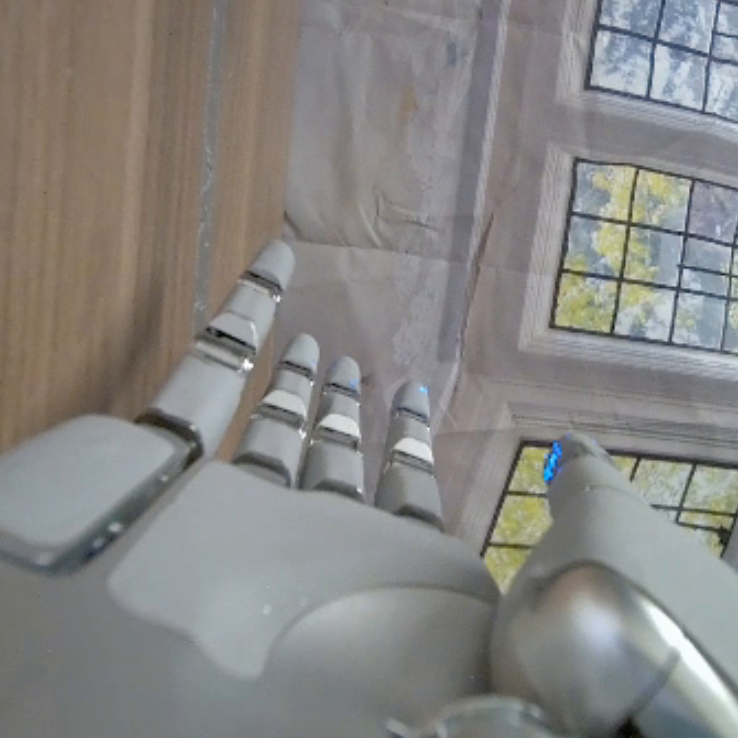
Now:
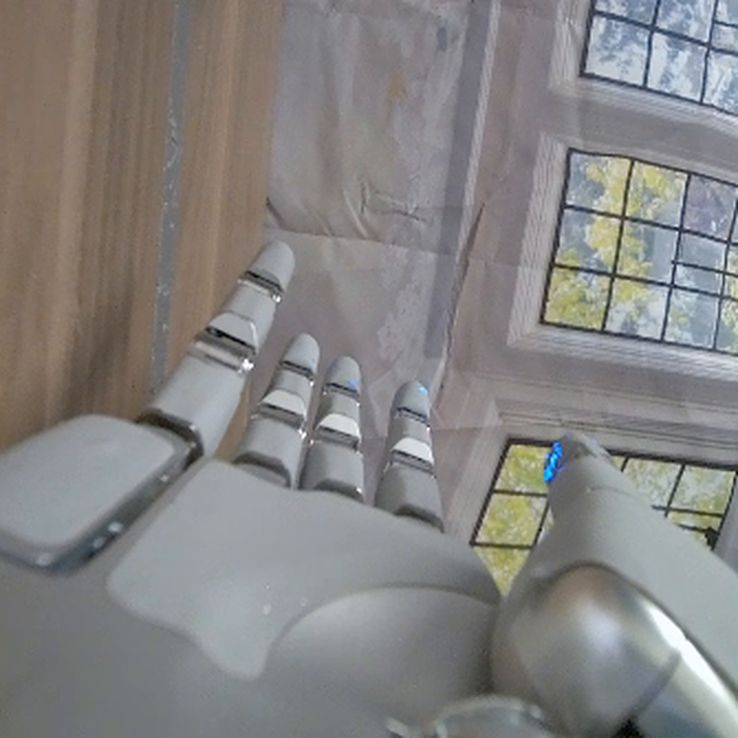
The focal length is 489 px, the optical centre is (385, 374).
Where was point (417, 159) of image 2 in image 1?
[428, 171]
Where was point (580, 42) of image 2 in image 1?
[585, 56]
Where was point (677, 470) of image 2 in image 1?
[688, 470]
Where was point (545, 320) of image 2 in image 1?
[555, 324]
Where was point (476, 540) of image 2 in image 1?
[490, 541]
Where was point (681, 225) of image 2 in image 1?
[686, 230]
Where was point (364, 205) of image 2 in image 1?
[378, 216]
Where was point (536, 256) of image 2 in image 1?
[545, 262]
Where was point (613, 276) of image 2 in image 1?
[620, 280]
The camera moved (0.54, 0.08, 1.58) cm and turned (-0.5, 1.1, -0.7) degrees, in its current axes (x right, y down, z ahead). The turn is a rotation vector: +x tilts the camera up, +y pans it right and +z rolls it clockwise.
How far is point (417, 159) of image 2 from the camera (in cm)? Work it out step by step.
In image 1: (428, 171)
Lens distortion: small, but non-square pixels can throw off triangulation
Estimated depth: about 48.5 cm
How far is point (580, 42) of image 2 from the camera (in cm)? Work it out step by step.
In image 1: (585, 56)
Lens distortion: small, but non-square pixels can throw off triangulation
Estimated depth: about 48.6 cm
